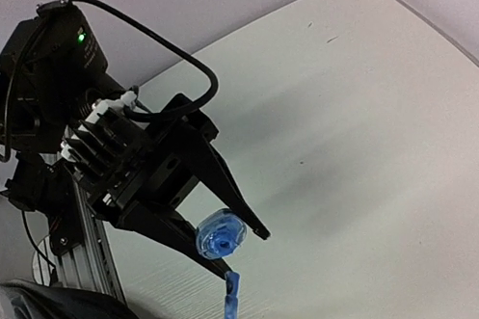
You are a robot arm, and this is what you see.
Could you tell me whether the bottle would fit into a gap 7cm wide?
Yes.
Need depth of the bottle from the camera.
About 18.8cm.
